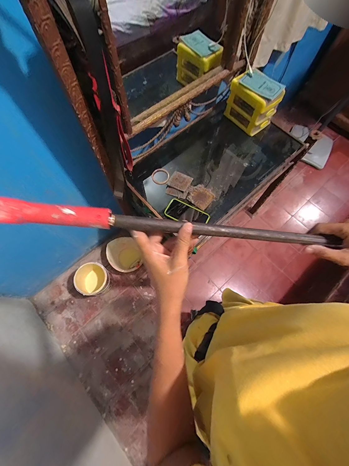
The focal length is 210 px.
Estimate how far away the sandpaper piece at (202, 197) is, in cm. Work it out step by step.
Opposite edges: (190, 187), (210, 204)
Actual size ≈ 10.1 cm
Apparent size = √((210 - 190)² + (204 - 187)²) = 26 px
Depth = focal length × actual size / apparent size = 210 × 10.1 / 26 = 81.6 cm
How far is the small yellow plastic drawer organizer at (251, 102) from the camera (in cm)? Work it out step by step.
Opposite edges: (266, 75), (236, 125)
Actual size ≈ 24.4 cm
Apparent size = √((266 - 236)² + (125 - 75)²) = 58 px
Depth = focal length × actual size / apparent size = 210 × 24.4 / 58 = 88.3 cm
